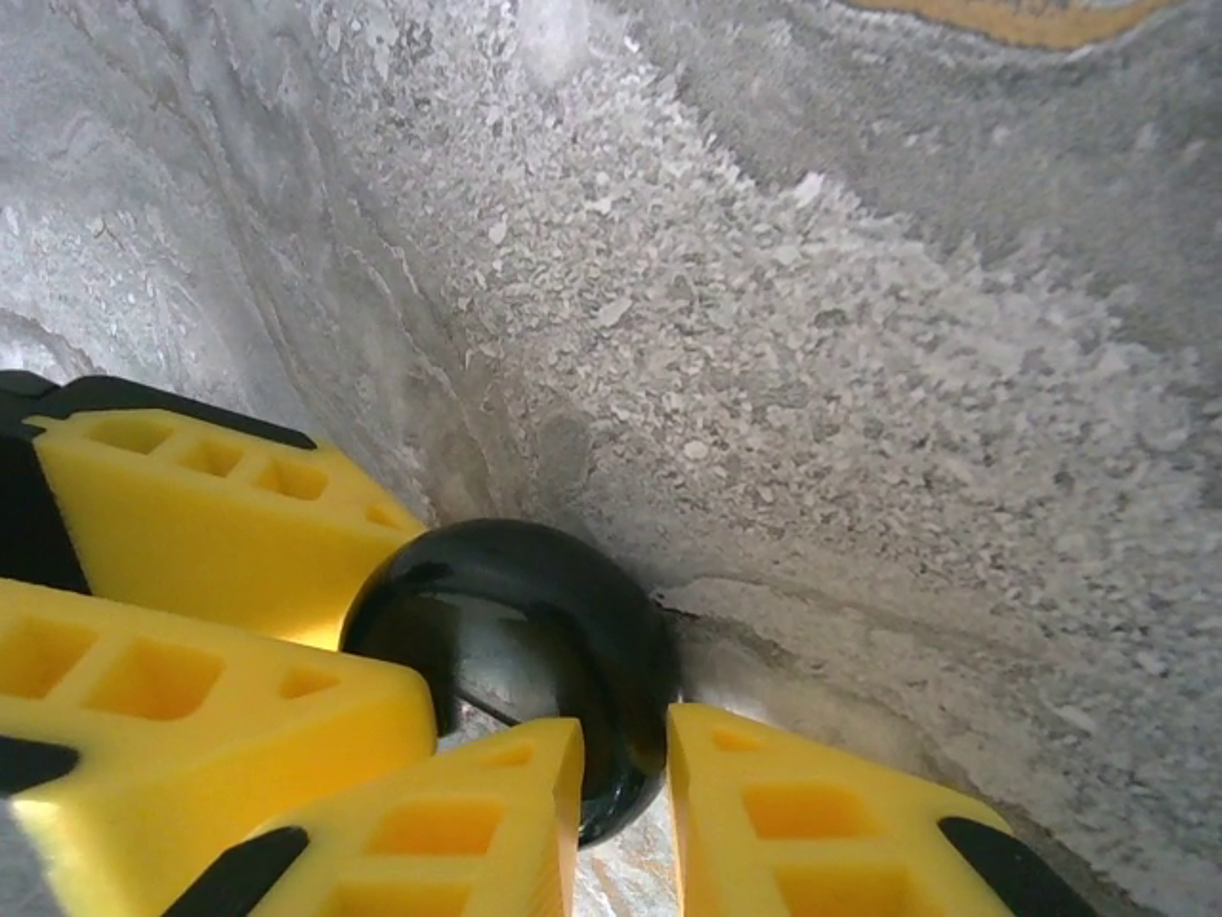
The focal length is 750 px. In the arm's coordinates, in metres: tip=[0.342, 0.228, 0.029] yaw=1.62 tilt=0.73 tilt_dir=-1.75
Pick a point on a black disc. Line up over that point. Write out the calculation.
Black disc: pixel (516, 619)
Spot straight below the gripper: (622, 741)
Error right in the picture ≈ -0.011 m
Error up in the picture ≈ 0.016 m
Picture right, in the arm's axes = (cos(yaw), sin(yaw)) = (cos(1.62), sin(1.62)) = (-0.049, 0.999)
Picture up, in the arm's axes = (-sin(yaw), cos(yaw)) = (-0.999, -0.049)
Move = error right × picture right + error up × picture up = -0.011 × (-0.049, 0.999) + 0.016 × (-0.999, -0.049) = (-0.015, -0.012) m
Target = tip + move = (0.342, 0.228) + (-0.015, -0.012) = (0.327, 0.216) m
Distance to move = √((-0.015)² + (-0.012)²) = 0.019 m
Lined up before the move (within 0.02 m)? 0.019 < 0.02, so yes
